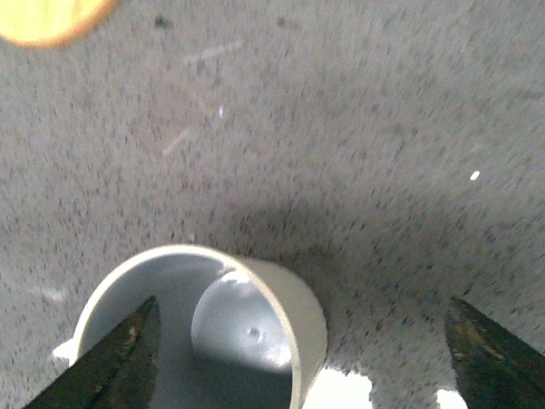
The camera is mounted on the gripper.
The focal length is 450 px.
Looking through the camera, the point at [440, 1] is about 238 mm away.
The photo places the point at [398, 79] at a depth of 236 mm.
Measured in 3D, the distance from the point at [289, 262] to the point at [513, 118] is 132 mm.
The 3D distance between the point at [503, 68] and the point at [440, 1] comes to 49 mm.
The depth of the point at [270, 114] is 250 mm.
The scene depth at the point at [513, 118] is 220 mm.
